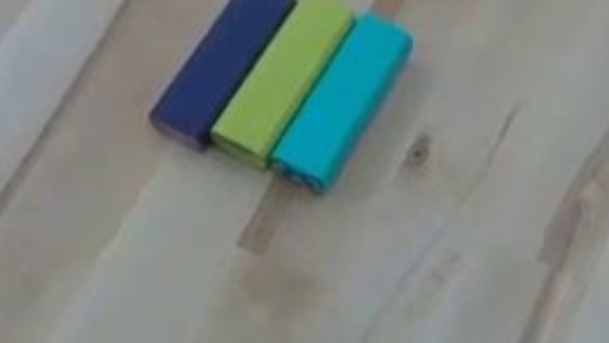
**Question:** Need depth of pixel [437, 176] from the camera. Report lengths in cm. Just the number.
**Answer:** 30.7

**Question:** depth from camera for pixel [579, 304]
Report lengths in cm. Just the number.
**Answer:** 28.2

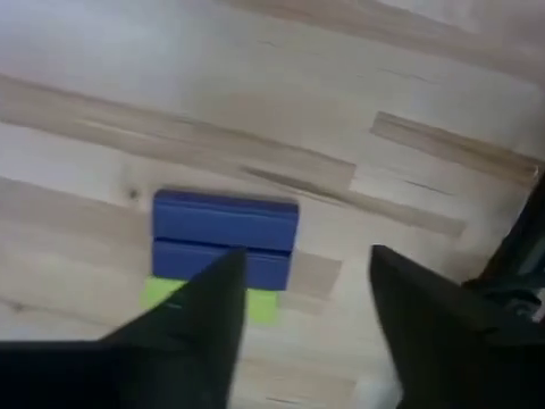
**Question:** Need depth of pixel [271, 191] from the camera. Report lengths in cm. Just the number.
**Answer:** 19.4

**Question:** depth from camera for pixel [153, 51]
Report lengths in cm. Just the number.
**Answer:** 16.6

